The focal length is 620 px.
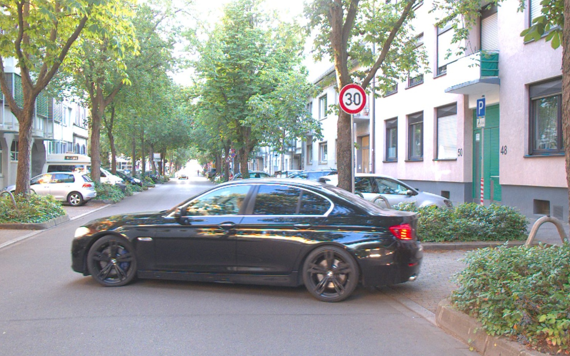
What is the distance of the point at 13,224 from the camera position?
16.5 metres

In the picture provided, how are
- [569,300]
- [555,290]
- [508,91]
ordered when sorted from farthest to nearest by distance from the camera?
[508,91], [555,290], [569,300]

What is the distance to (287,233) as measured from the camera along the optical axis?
301 inches

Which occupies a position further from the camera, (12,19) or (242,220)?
(12,19)

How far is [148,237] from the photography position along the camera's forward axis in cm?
800

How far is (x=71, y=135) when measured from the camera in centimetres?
5369

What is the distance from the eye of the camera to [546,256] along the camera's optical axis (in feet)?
17.9

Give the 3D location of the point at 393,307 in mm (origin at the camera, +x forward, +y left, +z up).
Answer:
(7316, -1274, -1456)

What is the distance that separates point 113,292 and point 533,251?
196 inches

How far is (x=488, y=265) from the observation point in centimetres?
608

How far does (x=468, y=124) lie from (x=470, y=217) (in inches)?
310

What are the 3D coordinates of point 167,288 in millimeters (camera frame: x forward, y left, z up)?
(8119, 1545, -1383)

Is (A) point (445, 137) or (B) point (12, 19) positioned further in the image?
(A) point (445, 137)

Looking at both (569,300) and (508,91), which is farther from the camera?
(508,91)

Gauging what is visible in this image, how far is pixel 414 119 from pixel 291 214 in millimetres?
18673

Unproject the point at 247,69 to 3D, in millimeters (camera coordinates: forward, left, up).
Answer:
(39933, 2440, 6710)

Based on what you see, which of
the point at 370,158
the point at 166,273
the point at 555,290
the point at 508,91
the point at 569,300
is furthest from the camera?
the point at 370,158

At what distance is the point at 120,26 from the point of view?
18.1 metres

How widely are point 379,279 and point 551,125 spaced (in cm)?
1188

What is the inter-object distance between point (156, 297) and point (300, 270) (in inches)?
70.4

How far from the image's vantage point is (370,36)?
14.9 metres

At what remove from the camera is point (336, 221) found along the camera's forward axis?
24.9ft

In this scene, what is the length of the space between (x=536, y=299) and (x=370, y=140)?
27.2 m
